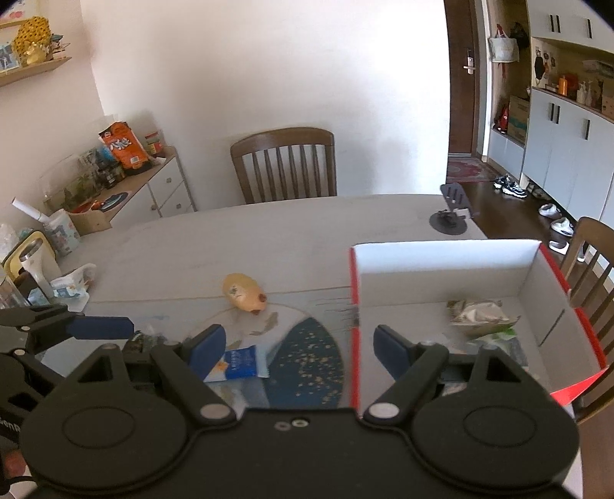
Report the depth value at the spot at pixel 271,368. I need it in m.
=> The spot at pixel 271,368 sits about 0.350 m away.
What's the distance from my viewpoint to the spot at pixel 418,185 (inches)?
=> It's 51.1 in away.
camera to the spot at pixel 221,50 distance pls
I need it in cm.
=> 91.4 cm or so.
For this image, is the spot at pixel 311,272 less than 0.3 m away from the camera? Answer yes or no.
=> no
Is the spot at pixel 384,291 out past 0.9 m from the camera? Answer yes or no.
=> no
